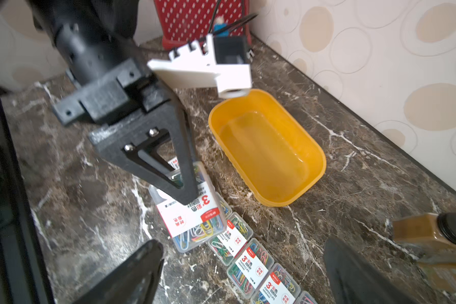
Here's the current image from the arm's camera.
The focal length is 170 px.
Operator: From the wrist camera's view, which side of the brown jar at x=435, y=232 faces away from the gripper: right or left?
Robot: right
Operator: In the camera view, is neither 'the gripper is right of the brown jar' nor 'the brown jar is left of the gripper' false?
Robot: no
